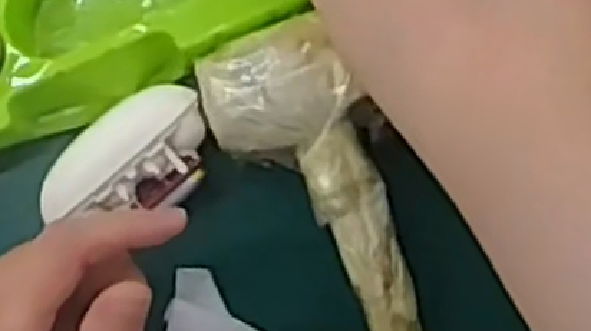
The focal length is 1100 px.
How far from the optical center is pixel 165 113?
1.237 feet

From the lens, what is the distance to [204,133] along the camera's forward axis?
38.3 cm

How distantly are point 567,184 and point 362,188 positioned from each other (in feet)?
0.31

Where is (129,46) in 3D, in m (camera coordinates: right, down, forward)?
(-0.057, -0.041, 0.380)

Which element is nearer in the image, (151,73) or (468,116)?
(468,116)

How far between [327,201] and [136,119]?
7.1 centimetres

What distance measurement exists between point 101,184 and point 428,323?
4.81 inches

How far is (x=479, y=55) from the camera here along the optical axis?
1.021ft

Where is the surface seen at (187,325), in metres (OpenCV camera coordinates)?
(-0.038, 0.057, 0.386)

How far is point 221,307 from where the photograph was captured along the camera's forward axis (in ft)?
1.28

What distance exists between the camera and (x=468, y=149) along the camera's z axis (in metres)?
0.31

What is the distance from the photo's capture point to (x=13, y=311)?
1.036ft

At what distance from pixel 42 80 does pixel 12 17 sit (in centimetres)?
2.7

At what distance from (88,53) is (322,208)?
0.10 meters

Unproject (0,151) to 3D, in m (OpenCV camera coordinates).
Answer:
(-0.104, -0.005, 0.384)

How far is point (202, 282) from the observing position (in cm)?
39.2

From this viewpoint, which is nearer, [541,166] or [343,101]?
[541,166]

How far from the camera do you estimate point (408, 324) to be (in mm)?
378

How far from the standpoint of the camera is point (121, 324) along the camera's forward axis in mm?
318
